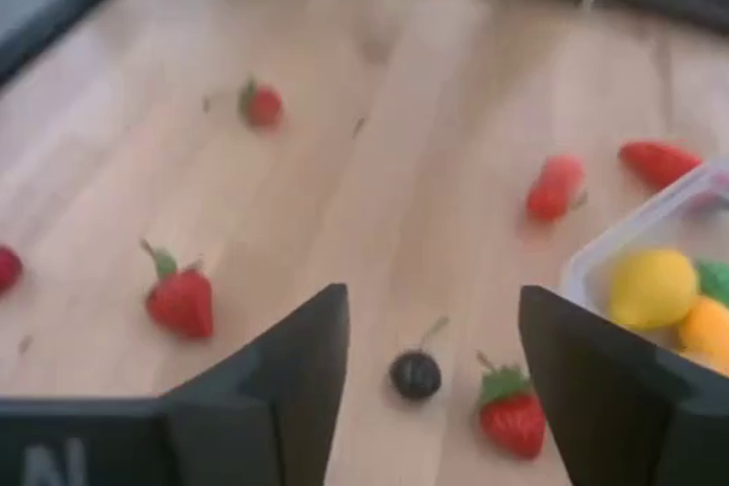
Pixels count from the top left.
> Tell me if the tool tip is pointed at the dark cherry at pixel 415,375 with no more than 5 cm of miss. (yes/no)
no
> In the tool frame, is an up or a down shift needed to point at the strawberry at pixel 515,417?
down
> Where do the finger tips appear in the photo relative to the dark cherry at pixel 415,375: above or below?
above
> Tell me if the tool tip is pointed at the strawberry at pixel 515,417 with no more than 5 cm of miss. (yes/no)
no
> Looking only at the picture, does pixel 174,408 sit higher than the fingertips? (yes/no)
no
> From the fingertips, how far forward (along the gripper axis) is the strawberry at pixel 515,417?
7.6 cm
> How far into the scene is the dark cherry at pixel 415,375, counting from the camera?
22.2 cm
